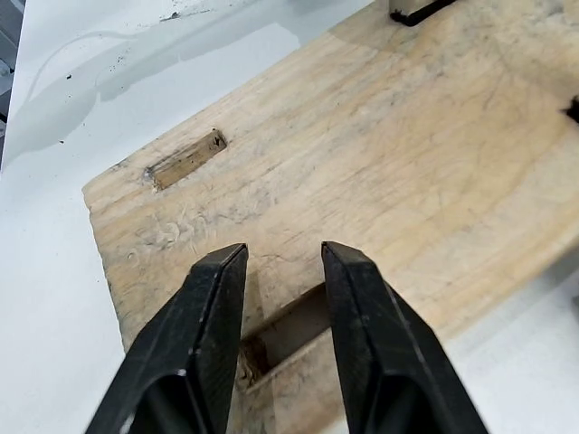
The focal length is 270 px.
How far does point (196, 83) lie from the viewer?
0.671ft

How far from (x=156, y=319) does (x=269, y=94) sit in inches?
5.05

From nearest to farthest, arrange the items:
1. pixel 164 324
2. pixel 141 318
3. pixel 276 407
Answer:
pixel 164 324 < pixel 276 407 < pixel 141 318

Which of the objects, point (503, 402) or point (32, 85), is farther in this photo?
point (32, 85)

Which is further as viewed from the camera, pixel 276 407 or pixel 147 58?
pixel 147 58

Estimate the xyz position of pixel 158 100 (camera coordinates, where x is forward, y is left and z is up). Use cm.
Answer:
(20.6, 9.6, 9.9)

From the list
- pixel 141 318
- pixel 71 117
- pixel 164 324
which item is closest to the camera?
pixel 164 324

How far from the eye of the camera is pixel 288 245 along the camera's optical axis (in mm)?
110

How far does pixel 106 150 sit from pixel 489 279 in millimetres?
232

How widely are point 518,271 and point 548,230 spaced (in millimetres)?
18

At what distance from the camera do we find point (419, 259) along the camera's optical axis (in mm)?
96

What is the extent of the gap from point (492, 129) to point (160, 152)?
0.154 meters

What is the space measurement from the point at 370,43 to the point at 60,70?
0.964 ft

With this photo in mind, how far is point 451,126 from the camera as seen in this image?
113 millimetres

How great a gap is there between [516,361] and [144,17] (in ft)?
1.240

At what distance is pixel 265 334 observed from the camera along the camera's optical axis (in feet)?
0.330

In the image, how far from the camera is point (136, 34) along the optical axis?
0.838 feet

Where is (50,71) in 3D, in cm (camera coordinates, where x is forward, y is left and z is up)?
(26.6, 23.3, 15.9)

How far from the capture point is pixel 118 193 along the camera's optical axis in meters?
0.141

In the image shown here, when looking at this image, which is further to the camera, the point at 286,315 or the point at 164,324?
the point at 286,315

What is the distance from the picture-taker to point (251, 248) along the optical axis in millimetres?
113

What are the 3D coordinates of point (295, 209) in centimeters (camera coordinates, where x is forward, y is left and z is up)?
(11.5, -0.3, 1.0)

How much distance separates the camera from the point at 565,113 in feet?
0.341
